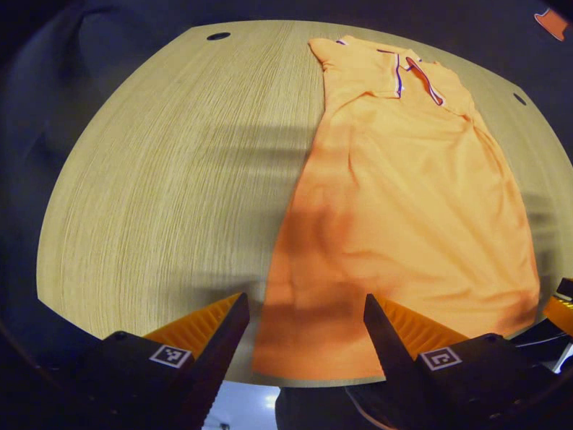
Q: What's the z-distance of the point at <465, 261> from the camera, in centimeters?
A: About 18.7 cm.
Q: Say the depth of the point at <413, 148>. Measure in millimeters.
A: It's about 239 mm away.
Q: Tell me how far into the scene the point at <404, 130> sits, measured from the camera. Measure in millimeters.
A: 249 mm.
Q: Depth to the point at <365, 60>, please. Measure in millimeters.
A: About 306 mm from the camera.
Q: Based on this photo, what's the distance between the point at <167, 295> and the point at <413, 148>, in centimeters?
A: Somewhere around 33.0 cm.
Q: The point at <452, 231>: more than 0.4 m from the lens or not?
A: Nope.
